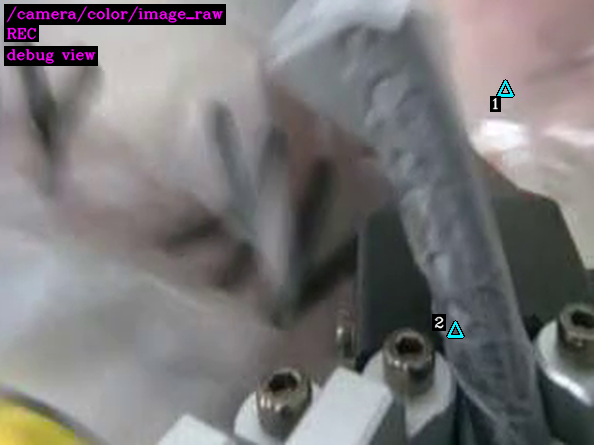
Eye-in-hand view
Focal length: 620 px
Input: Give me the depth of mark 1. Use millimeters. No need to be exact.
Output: About 342 mm.
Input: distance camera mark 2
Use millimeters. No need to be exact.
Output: Somewhere near 93 mm.
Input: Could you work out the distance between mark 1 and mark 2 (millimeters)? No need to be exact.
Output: My estimate is 276 mm.
